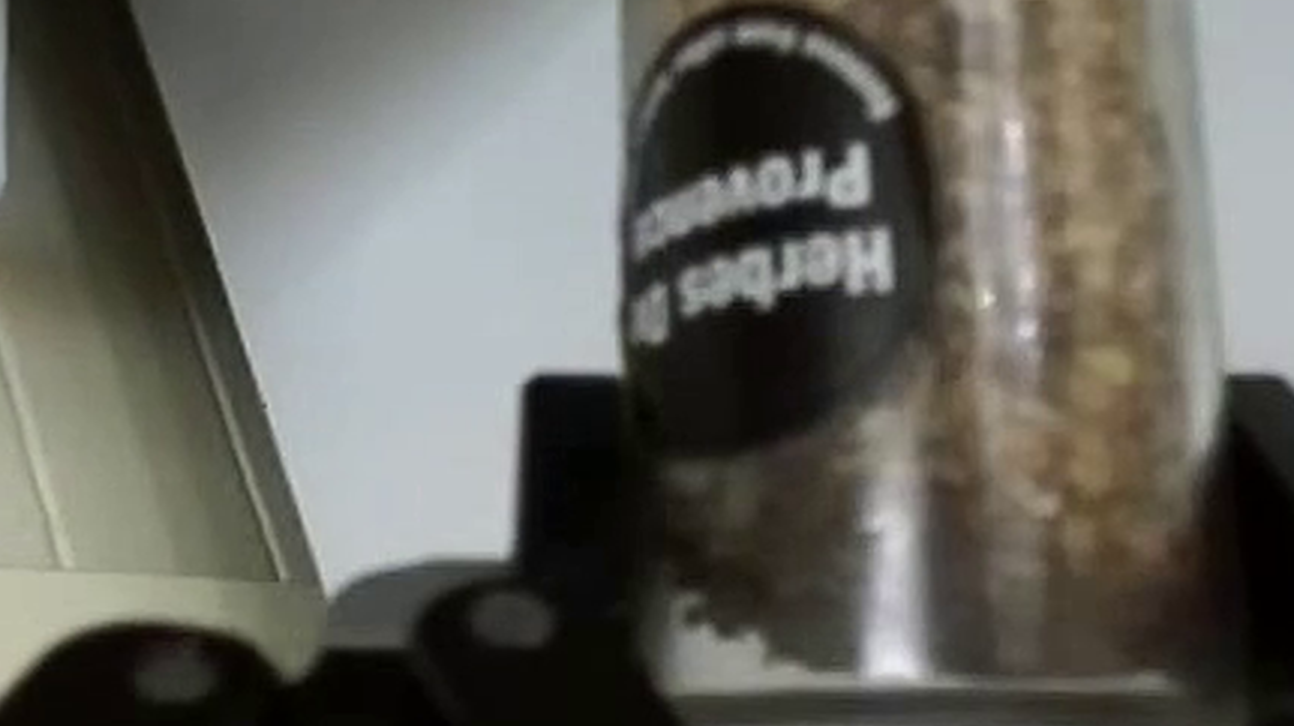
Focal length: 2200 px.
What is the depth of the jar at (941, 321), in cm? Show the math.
Physical span ≈ 4.1 cm
Edges: (622, 349), (1217, 297)
Apparent span = sqrt((1217 - 622)^2 + (349 - 297)^2) = 597 px
Depth = focal length * physical span / apparent span = 2200 * 4.1 / 597 = 15.1 cm
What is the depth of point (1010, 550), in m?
0.138
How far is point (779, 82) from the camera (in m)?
0.150
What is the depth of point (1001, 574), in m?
0.138
